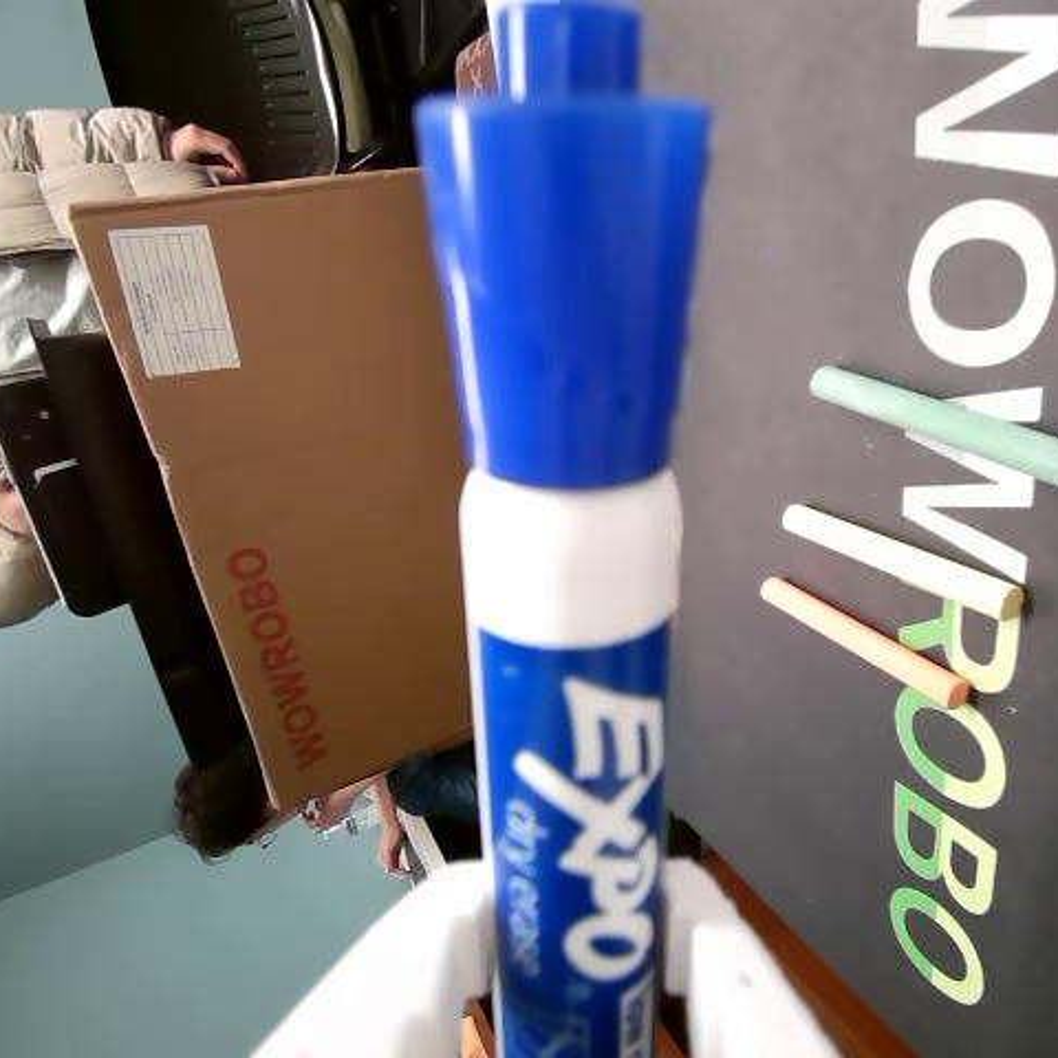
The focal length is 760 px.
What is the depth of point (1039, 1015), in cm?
22.9
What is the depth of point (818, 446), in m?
0.245
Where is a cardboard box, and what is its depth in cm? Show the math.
Pixel: (283, 486)
Edge pixels: (246, 185), (342, 786)
Size in the image = sqrt((342 - 246)^2 + (786 - 185)^2) = 609 px
Real size: about 37.9 cm
Depth = focal length * real size / size in the image = 760 * 37.9 / 609 = 47.3 cm
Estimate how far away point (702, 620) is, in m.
0.338
